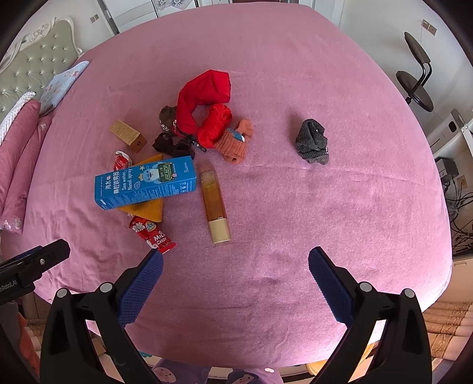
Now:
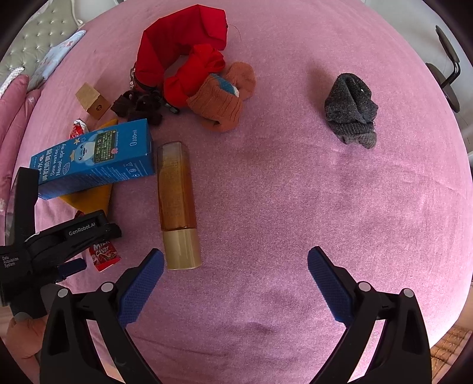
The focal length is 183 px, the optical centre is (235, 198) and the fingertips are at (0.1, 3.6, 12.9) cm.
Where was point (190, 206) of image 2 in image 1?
[223, 207]
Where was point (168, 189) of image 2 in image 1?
[210, 198]
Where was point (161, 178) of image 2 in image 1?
[205, 191]
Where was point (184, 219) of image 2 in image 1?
[221, 213]
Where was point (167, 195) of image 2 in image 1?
[210, 201]
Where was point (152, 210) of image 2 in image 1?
[196, 213]
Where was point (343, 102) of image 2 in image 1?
[305, 140]
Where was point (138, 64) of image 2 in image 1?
[179, 119]
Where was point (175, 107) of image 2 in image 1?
[205, 148]
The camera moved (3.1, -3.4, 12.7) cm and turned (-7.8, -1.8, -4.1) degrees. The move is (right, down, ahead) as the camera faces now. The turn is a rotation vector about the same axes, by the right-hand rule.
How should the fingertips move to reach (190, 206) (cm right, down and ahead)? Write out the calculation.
Same point in image 1: (223, 207)
Lens distortion: small
With the camera's turn undone = (223, 207) rotated by (7.8, 1.8, 4.1) degrees = (229, 181)
Disparity in x = 229 − 190 = 39 px
Pixels from centre = 229 − 235 = -6 px
Depth = (focal length × move right − pixels from centre × move ahead) ÷ disparity = (183 × 3.1 − (-6) × 12.7) ÷ 39 = (567.3 − (-76.2)) ÷ 39 = 643.5 ÷ 39 = 16.5 cm
Right of the camera = (x − centre x) × depth ÷ focal length = (190 − 235) × 16.5 ÷ 183 = -4.1 cm
Down from the camera = (y − centre y) × depth ÷ focal length = (206 − 198) × 16.5 ÷ 183 = 0.7 cm
From the fingertips = (right, down, depth) − fingertips = (-4.1, 0.7, 16.5) − (0.1, 3.6, 12.9) = (-4.2, -2.9, 3.6) cm
Would the fingertips close on that exact spot? no
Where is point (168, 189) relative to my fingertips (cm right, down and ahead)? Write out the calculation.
Same point in image 1: (210, 198)
Lens distortion: small
With the camera's turn undone = (210, 198) rotated by (7.8, 1.8, 4.1) degrees = (217, 171)
Disparity in x = 217 − 168 = 49 px
Pixels from centre = 217 − 235 = -18 px
Depth = (focal length × move right − pixels from centre × move ahead) ÷ disparity = (183 × 3.1 − (-18) × 12.7) ÷ 49 = (567.3 − (-228.6)) ÷ 49 = 795.9 ÷ 49 = 16.2 cm
Right of the camera ≈ -6.2 cm
Down from the camera ≈ -0.8 cm
From the fingertips = (right, down, depth) − fingertips = (-6.2, -0.8, 16.2) − (0.1, 3.6, 12.9) = (-6.3, -4.4, 3.3) cm
Would the fingertips close on that exact spot? no
